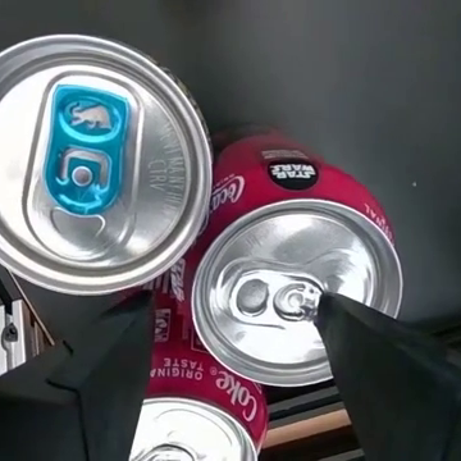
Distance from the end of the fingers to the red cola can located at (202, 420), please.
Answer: Approx. 42 mm.
